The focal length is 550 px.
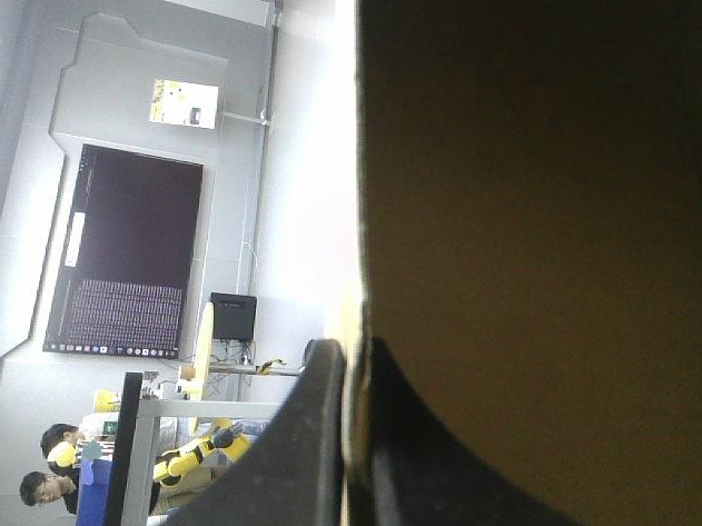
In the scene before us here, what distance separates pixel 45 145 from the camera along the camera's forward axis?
433.9 centimetres

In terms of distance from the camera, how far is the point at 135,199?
14.827 feet

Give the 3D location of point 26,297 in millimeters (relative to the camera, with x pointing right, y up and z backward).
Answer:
(-2439, -256, -4171)

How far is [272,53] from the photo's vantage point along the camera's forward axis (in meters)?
5.12

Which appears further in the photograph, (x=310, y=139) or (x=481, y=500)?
(x=310, y=139)

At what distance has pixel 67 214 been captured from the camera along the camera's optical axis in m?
4.33

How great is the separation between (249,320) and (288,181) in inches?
52.89

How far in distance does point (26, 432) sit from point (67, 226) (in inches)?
60.36

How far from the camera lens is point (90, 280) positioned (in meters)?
4.32

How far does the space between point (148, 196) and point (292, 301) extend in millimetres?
1718

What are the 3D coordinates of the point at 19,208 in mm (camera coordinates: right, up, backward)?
(-2541, 421, -4222)

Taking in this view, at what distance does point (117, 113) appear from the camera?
179.83 inches

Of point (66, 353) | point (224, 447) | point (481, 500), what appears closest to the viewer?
point (481, 500)

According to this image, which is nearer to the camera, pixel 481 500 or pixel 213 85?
pixel 481 500

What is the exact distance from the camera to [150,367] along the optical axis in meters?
4.42

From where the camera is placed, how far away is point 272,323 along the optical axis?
13.760ft

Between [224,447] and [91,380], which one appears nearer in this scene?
[224,447]

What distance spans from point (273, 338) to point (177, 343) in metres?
0.92

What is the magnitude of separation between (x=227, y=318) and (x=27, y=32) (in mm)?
2839

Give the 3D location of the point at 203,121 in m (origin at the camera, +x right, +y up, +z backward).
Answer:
(-1.312, 1.256, -4.824)

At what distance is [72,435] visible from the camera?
354.2cm

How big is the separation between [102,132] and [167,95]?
636mm

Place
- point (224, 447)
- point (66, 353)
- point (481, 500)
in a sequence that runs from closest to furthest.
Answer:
point (481, 500) < point (224, 447) < point (66, 353)
